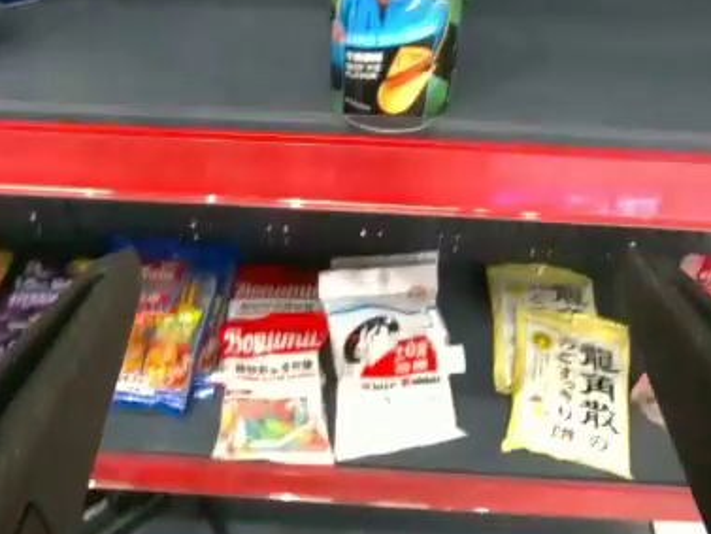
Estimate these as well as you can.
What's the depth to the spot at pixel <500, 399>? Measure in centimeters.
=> around 71.0 cm
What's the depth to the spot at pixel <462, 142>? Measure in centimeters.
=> around 32.9 cm
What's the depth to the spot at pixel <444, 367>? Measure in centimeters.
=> around 69.6 cm
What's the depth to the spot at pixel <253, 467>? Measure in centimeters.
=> around 63.9 cm
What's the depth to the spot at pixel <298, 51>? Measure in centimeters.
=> around 39.4 cm
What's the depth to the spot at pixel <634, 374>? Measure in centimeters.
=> around 74.6 cm
